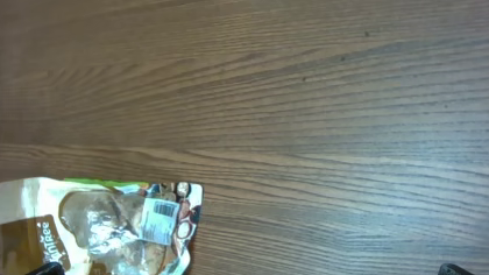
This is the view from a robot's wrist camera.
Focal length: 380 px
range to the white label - 17.5 inches
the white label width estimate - 1.6 inches
